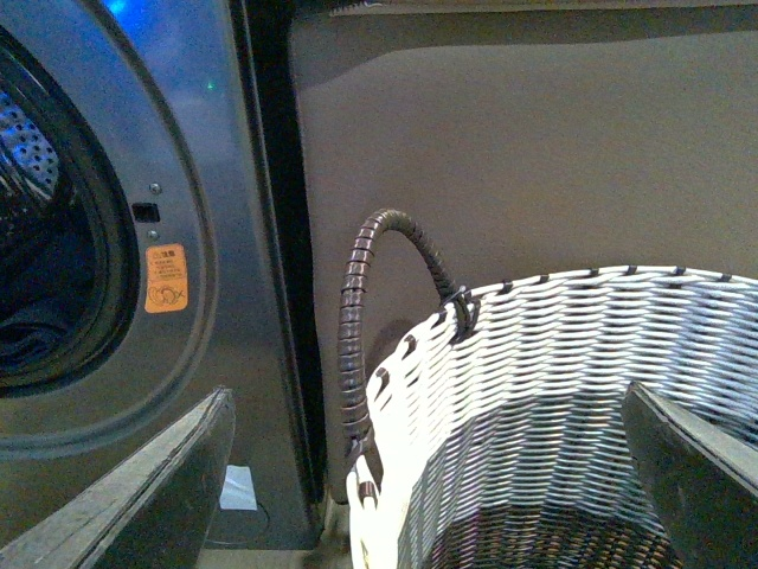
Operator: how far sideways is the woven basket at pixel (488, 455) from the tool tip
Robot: right by 9.0 centimetres
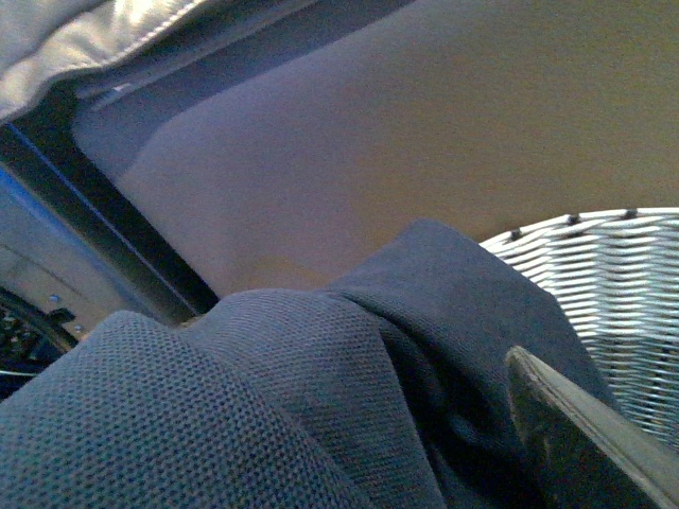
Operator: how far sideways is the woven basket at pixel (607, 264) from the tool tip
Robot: right by 18.2 centimetres
